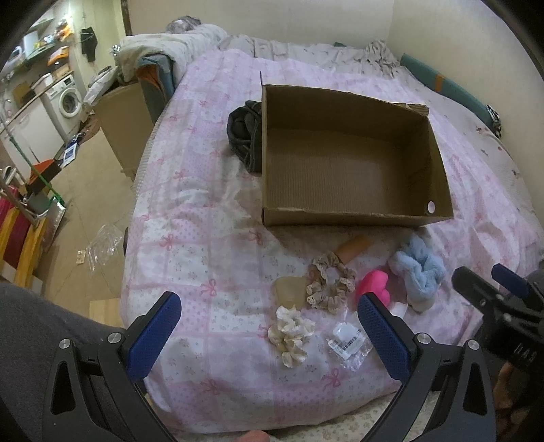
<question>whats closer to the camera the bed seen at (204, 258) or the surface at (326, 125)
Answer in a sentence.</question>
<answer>The bed seen at (204, 258) is in front.</answer>
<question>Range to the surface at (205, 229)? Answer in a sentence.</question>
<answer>I'd estimate 27.9 cm.</answer>
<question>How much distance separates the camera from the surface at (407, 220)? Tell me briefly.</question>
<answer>Approximately 24.2 cm.</answer>
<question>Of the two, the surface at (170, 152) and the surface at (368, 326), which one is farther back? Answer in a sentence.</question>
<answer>I think the surface at (170, 152).</answer>
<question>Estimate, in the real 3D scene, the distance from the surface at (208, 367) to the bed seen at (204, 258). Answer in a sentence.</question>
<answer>My estimate is 13.6 cm.</answer>
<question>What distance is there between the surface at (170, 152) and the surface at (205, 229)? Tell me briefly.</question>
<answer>Best guess: 20.5 cm.</answer>
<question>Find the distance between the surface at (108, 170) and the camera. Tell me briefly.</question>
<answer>108.0 cm from the camera.</answer>
